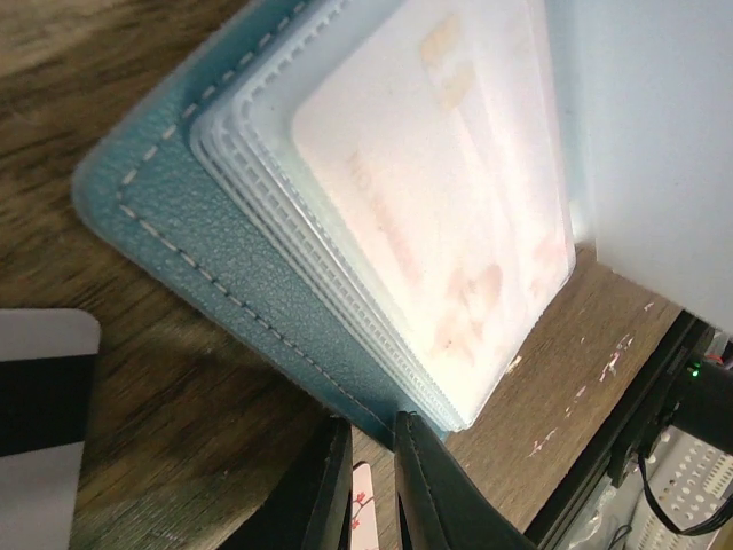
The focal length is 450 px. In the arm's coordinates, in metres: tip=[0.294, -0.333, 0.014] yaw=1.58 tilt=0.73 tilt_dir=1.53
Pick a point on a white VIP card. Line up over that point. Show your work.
White VIP card: at (49, 346)
Spot straight below the gripper: (373, 442)
Gap right in the image ≈ -0.046 m
Gap up in the image ≈ 0.044 m
Image right, in the arm's axes = (cos(yaw), sin(yaw)) = (cos(1.58), sin(1.58)) = (-0.009, 1.000)
Image up, in the arm's axes = (-sin(yaw), cos(yaw)) = (-1.000, -0.009)
Move = gap right * image right + gap up * image up = -0.046 * (-0.009, 1.000) + 0.044 * (-1.000, -0.009) = (-0.044, -0.046) m
Goal = tip + move = (0.294, -0.333) + (-0.044, -0.046) = (0.250, -0.379) m
Distance to move = sqrt((-0.044)^2 + (-0.046)^2) = 0.064 m
Already lined up (within 0.02 m)? 0.064 >= 0.02, so no
